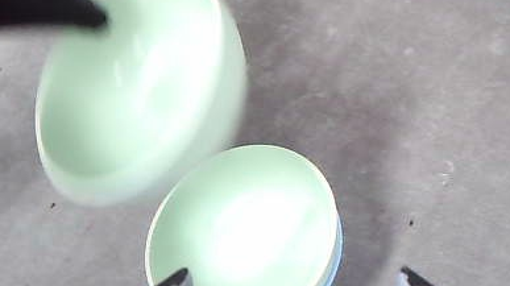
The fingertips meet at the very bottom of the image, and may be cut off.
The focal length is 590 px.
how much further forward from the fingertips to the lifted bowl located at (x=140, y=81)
0.342 m more.
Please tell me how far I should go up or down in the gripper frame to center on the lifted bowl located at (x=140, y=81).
It's 0.031 m down in the gripper's frame.
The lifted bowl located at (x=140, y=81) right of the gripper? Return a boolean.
False
